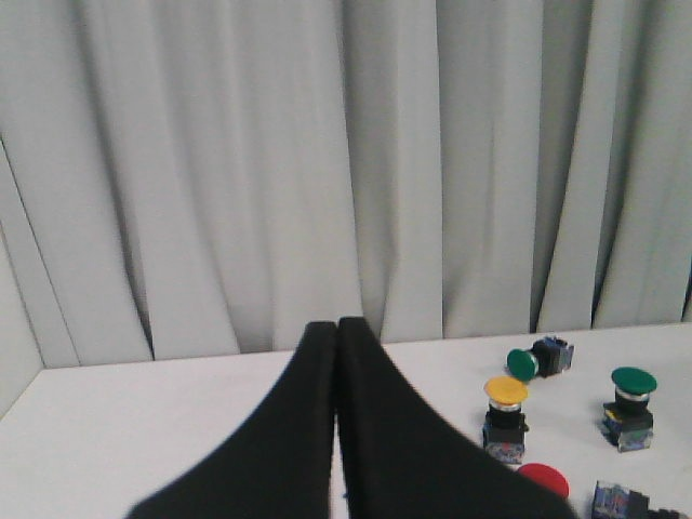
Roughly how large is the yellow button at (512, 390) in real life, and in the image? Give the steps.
Actual span ≈ 3.7 cm
Edges: (486, 390), (527, 390)
Span in pixels = 527 − 486 = 41 px
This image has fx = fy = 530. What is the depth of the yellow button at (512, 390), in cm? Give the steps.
Distance from the camera = focal length × actual span ÷ span in pixels = 530 × 3.7 ÷ 41 = 47.8 cm
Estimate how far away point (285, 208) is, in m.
0.622
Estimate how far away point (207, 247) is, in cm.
63.9
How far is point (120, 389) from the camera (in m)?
0.648
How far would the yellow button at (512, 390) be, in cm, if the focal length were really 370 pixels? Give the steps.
Distance from the camera = focal length × actual span ÷ span in pixels = 370 × 3.7 ÷ 41 = 33.4 cm
